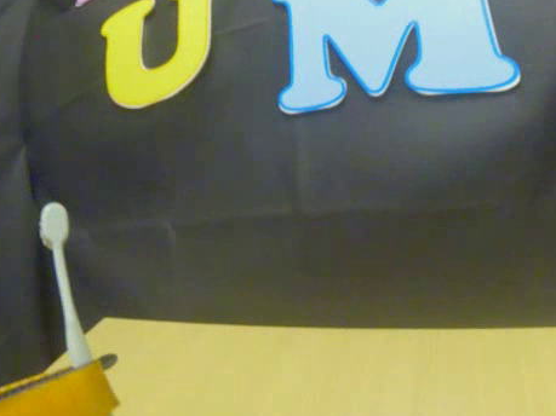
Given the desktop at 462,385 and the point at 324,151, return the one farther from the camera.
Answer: The point at 324,151
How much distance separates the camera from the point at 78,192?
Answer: About 834mm
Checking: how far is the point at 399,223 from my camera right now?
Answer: About 542mm
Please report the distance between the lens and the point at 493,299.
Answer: About 497mm
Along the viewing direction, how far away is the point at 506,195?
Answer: About 465mm
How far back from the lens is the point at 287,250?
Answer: About 633mm
